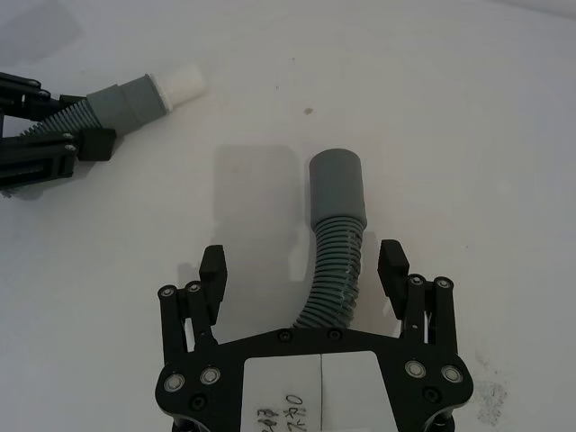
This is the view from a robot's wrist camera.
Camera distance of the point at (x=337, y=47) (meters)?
Approximately 0.234 m.
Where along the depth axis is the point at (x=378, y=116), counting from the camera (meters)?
Depth: 0.213 m.
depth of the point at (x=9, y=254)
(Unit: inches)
Estimated at 7.1 in.
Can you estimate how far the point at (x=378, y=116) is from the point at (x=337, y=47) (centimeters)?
I get 6.0 cm.
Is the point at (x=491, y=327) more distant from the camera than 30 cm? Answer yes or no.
no
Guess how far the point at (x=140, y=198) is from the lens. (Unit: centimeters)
Around 19.4 cm.
